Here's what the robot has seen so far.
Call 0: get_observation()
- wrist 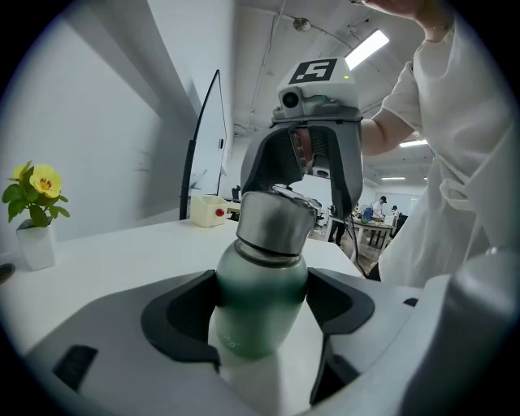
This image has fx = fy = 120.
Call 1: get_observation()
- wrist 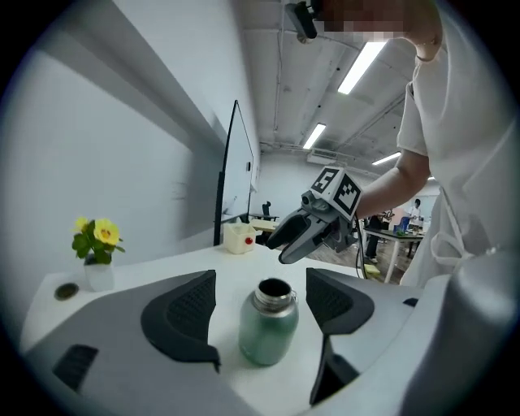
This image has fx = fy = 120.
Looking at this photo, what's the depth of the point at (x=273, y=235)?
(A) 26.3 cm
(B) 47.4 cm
A

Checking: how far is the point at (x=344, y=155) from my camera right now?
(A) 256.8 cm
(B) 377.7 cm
B

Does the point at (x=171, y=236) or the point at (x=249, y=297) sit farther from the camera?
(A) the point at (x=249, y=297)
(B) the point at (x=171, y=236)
B

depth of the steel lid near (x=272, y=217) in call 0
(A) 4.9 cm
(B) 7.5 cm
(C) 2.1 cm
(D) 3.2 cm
B

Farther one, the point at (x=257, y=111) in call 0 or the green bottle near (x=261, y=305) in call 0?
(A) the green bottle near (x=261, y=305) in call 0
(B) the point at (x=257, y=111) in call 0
B

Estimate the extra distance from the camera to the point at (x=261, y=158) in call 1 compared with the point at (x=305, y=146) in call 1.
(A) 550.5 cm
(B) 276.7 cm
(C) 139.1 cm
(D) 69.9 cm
C

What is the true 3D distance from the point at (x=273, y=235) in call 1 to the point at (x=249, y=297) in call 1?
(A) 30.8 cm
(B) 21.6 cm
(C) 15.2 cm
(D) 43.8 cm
C

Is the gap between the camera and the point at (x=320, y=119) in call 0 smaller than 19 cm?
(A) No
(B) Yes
B

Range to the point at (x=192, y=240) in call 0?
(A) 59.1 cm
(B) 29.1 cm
B

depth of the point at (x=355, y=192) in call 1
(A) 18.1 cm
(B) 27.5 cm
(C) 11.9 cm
A

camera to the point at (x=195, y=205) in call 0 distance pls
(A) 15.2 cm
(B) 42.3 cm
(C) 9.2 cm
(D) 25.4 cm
B

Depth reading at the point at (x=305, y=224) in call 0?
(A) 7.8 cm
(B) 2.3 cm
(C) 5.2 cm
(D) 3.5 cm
A

